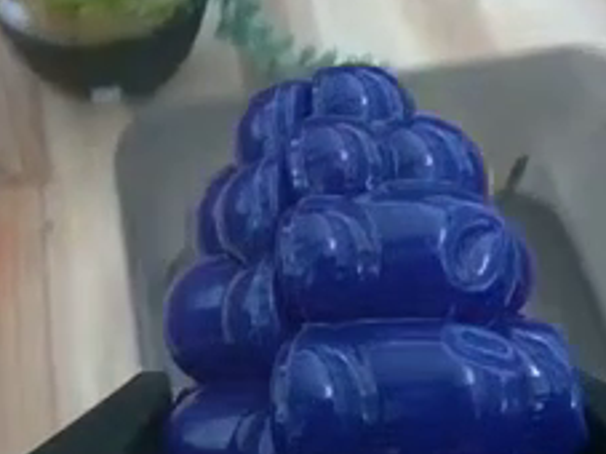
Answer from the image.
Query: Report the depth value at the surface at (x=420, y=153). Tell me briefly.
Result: It's roughly 92 millimetres from the lens.
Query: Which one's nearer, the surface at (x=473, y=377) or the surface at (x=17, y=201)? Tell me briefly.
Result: It looks like the surface at (x=473, y=377) is nearer.
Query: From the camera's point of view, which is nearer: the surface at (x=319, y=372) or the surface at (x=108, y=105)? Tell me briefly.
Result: The surface at (x=319, y=372) is closer to the camera.
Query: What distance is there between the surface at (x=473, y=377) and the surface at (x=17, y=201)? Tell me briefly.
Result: Around 334 millimetres.
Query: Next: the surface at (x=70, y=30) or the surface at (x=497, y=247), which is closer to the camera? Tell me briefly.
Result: I'd say the surface at (x=497, y=247).
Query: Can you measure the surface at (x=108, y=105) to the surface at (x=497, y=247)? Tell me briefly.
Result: Around 349 millimetres, point to point.
